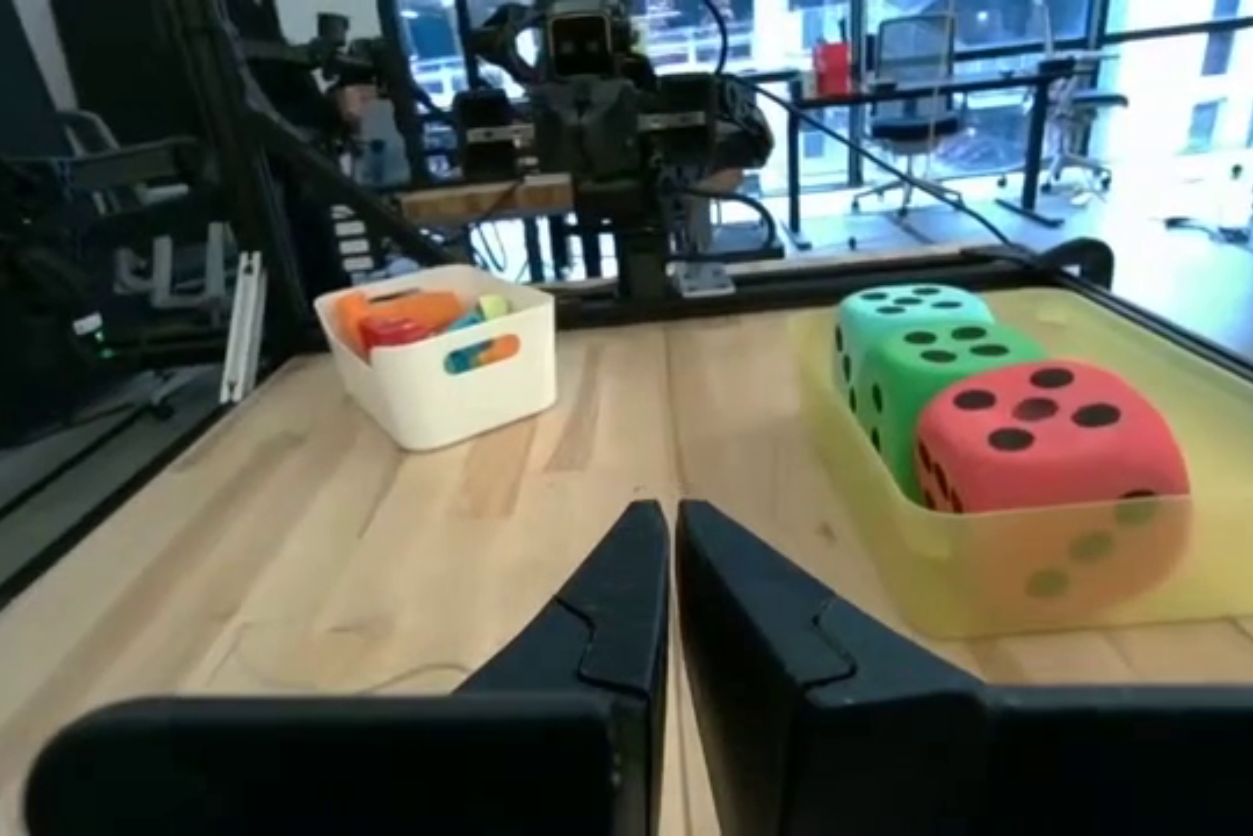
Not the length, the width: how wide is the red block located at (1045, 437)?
7.3 centimetres

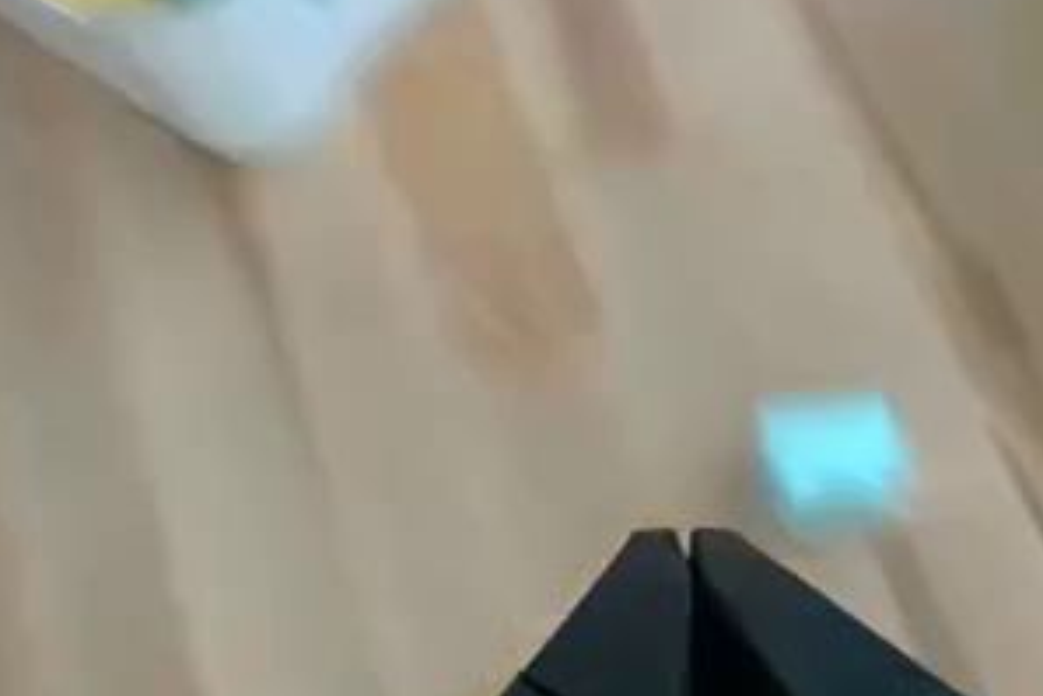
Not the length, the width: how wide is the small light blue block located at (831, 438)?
3.6 centimetres

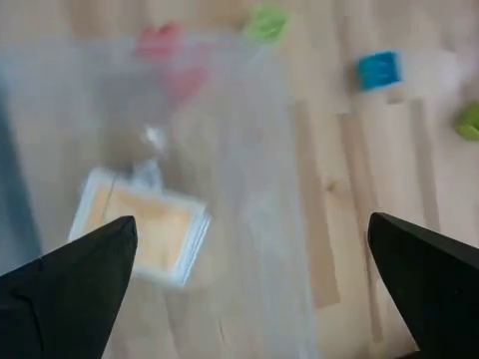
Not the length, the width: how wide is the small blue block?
3.6 centimetres

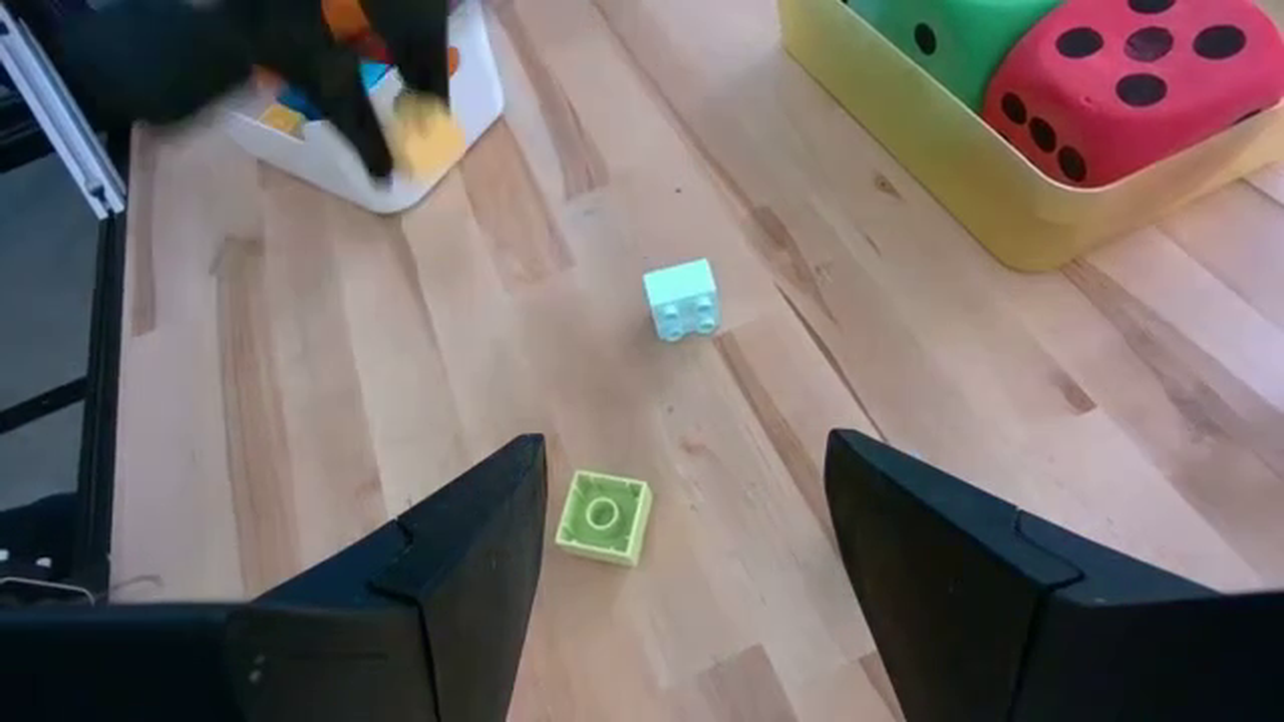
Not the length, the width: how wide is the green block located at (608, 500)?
3.5 centimetres

